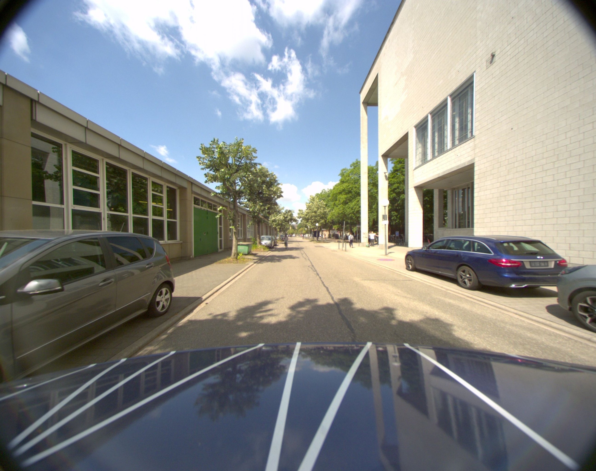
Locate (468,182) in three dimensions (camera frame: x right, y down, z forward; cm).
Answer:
(1046, -340, 1294)

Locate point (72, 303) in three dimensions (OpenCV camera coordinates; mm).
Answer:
(-2557, 742, 2363)

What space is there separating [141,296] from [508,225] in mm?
11728

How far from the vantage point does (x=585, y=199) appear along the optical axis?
5.94m

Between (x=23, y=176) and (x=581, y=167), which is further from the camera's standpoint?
(x=581, y=167)

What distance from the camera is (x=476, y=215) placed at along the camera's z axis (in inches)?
373

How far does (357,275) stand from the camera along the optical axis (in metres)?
8.39

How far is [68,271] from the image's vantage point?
2.82 m

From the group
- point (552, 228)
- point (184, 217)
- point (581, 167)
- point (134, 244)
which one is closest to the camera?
point (134, 244)

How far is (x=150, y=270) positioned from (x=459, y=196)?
17657 millimetres

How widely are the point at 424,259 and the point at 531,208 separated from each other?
404 centimetres

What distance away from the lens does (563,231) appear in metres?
6.42

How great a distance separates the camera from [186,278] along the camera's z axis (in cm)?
783

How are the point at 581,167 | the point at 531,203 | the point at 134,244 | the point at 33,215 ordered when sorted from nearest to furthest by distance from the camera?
1. the point at 134,244
2. the point at 33,215
3. the point at 581,167
4. the point at 531,203

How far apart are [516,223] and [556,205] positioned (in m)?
1.27

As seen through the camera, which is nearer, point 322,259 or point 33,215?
point 33,215

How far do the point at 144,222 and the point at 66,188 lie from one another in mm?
3265

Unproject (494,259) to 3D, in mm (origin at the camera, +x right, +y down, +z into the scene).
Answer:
(4663, 517, 4990)

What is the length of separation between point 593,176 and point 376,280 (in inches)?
255

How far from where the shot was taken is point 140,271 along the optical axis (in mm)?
3489

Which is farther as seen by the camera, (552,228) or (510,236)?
(510,236)

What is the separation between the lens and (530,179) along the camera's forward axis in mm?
7311

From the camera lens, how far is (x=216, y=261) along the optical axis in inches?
495
